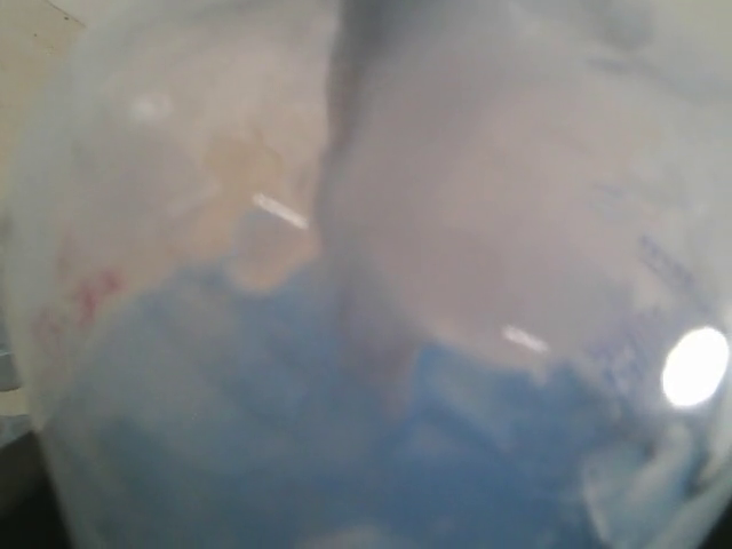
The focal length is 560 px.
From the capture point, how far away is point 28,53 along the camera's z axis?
34.1 centimetres

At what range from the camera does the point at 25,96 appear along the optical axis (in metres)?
0.31

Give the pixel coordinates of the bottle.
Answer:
(458,229)
